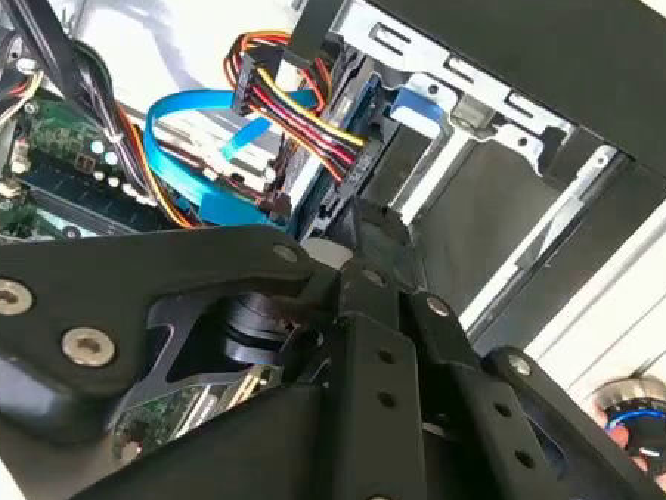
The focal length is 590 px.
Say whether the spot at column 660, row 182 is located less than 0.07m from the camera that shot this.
no
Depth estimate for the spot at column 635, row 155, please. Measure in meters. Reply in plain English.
The depth of the spot at column 635, row 155 is 0.153m.
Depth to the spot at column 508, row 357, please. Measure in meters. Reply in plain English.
The distance from the camera to the spot at column 508, row 357 is 0.121m.
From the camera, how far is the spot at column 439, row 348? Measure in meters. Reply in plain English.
The z-distance from the camera to the spot at column 439, row 348 is 0.117m.
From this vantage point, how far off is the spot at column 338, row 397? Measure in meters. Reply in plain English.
The distance from the camera to the spot at column 338, row 397 comes out to 0.082m.
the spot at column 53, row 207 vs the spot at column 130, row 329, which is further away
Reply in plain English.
Checking the spot at column 53, row 207 against the spot at column 130, row 329, the farther from the camera turns out to be the spot at column 53, row 207.
